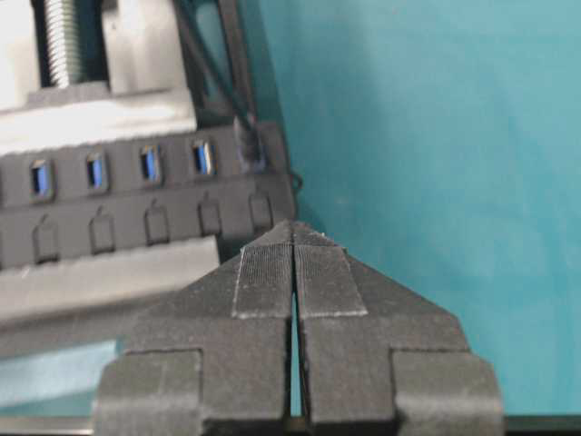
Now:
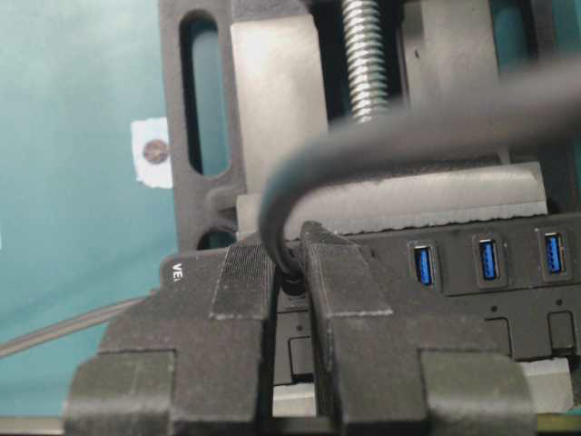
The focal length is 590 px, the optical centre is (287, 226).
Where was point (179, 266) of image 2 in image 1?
out of view
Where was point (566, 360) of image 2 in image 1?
[214, 236]
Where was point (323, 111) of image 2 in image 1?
[35, 71]
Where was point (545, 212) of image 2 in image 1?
[194, 128]
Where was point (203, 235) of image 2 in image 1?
out of view
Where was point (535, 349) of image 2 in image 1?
[188, 230]
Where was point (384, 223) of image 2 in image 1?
[64, 141]
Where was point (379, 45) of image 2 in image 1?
[73, 14]
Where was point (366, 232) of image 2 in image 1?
[47, 149]
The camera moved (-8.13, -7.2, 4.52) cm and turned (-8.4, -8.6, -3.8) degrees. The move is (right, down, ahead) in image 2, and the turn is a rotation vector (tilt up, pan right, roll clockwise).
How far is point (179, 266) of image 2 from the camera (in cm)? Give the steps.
Match in image 1: out of view, so can't triangulate
Depth by eye ≈ 19.2 cm
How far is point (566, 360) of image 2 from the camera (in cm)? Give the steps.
Match in image 1: (214, 236)
Lens distortion: small
With the camera's turn undone = (214, 236) rotated by (8.4, 8.6, 3.8) degrees = (305, 147)
Shift in x = 305 − 566 = -261 px
Pixels from centre = 305 − 287 = 18 px
Depth = (focal length × move right − pixels from centre × move ahead) ÷ shift = (590 × (-8.13) − 18 × 4.52) ÷ (-261) = (-4796.7 − 81.36) ÷ (-261) = -4878.06 ÷ (-261) = 18.7 cm
